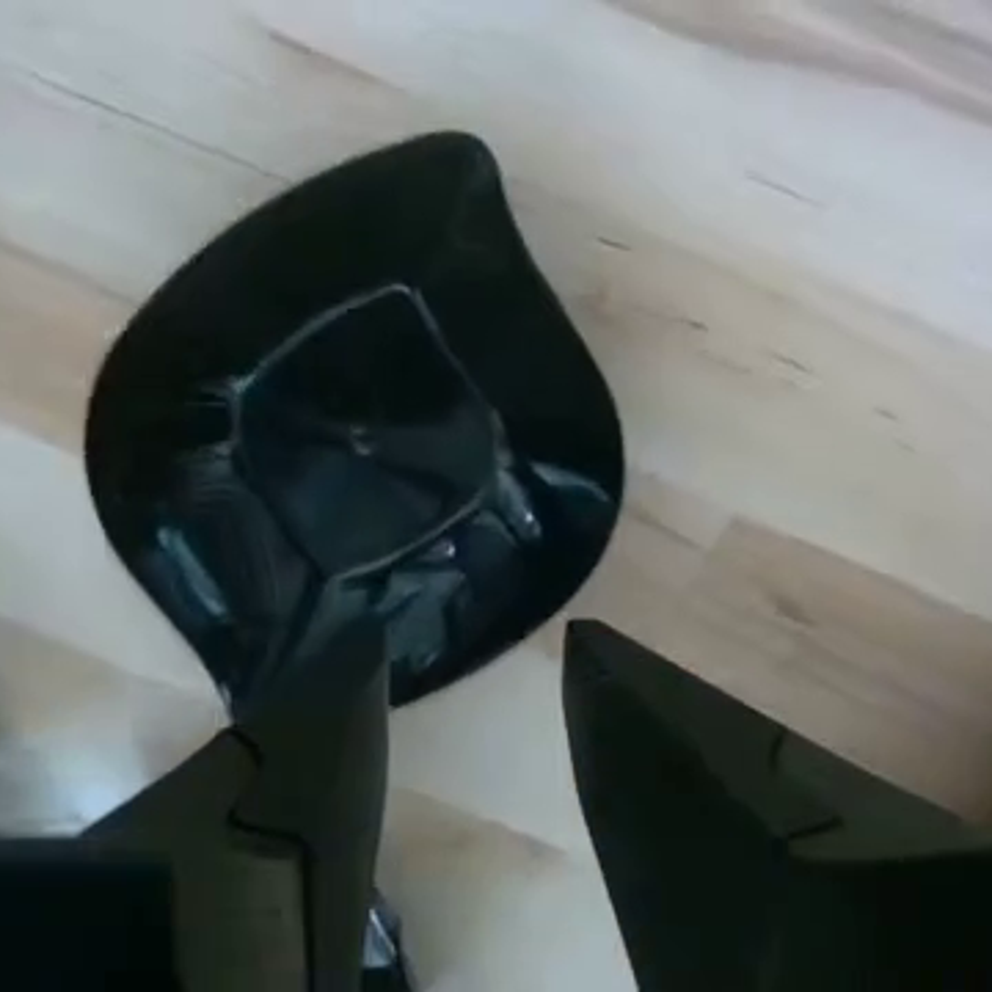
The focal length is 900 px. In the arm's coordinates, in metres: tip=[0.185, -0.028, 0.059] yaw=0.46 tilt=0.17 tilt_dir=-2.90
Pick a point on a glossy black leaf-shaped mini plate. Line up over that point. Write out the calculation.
Glossy black leaf-shaped mini plate: at (356, 442)
Spot straight below the gripper: (502, 520)
Offset right in the picture: about -0.025 m
Offset up in the picture: about 0.013 m
Picture right, in the arm's axes = (cos(yaw), sin(yaw)) = (cos(0.46), sin(0.46)) = (0.896, 0.444)
Picture up, in the arm's axes = (-sin(yaw), cos(yaw)) = (-0.444, 0.896)
Move = offset right * picture right + offset up * picture up = -0.025 * (0.896, 0.444) + 0.013 * (-0.444, 0.896) = (-0.028, 0.001) m
Target = tip + move = (0.185, -0.028) + (-0.028, 0.001) = (0.157, -0.027) m
Distance to move = sqrt((-0.028)^2 + 0.001^2) = 0.028 m
Lined up before moving (within 0.02 m)? 0.028 >= 0.02, so no
